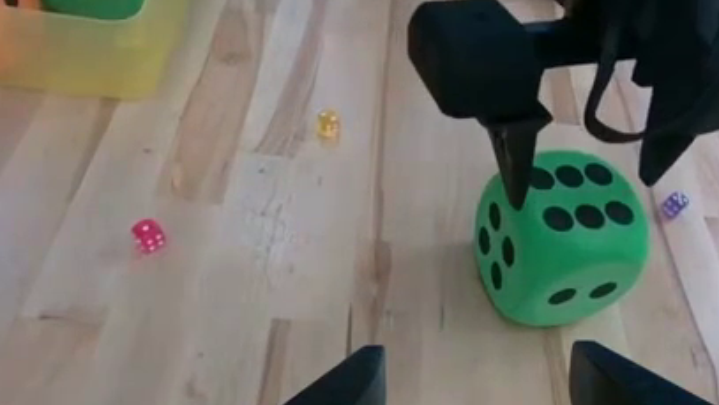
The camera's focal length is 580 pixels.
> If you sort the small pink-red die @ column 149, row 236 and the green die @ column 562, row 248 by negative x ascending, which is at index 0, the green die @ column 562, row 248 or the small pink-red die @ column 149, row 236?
the green die
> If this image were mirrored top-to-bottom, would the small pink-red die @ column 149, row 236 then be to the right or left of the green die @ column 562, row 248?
left
